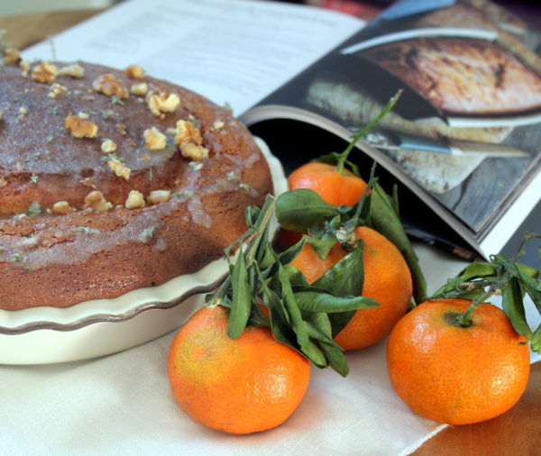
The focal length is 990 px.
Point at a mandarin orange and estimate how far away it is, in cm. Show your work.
Location: (457, 361)
Endpoints: (387, 349), (527, 376)
Size in pixels = √((527 - 387)² + (376 - 349)²) = 143 px
Physical size ≈ 6.0 cm
Distance from the camera = focal length · physical size / size in pixels = 990 · 6.0 / 143 = 41.5 cm
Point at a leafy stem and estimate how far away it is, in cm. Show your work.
Location: (289, 293)
Endpoints: (228, 248), (347, 367)
Size in pixels = √((347 - 228)² + (367 - 248)²) = 168 px
Physical size ≈ 7.1 cm
Distance from the camera = focal length · physical size / size in pixels = 990 · 7.1 / 168 = 41.8 cm
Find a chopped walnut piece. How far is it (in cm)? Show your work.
Location: (190, 141)
Endpoints: (178, 121), (200, 159)
Size in pixels = √((200 - 178)² + (159 - 121)²) = 44 px
Physical size ≈ 2.3 cm
Distance from the camera = focal length · physical size / size in pixels = 990 · 2.3 / 44 = 51.8 cm
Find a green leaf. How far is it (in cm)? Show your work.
Location: (397, 236)
Endpoints: (374, 184), (426, 296)
Size in pixels = √((426 - 374)² + (296 - 184)²) = 123 px
Physical size ≈ 6.0 cm
Distance from the camera = focal length · physical size / size in pixels = 990 · 6.0 / 123 = 48.3 cm
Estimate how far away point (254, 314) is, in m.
0.42
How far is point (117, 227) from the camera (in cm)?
45.1
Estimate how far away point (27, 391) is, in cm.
44.6
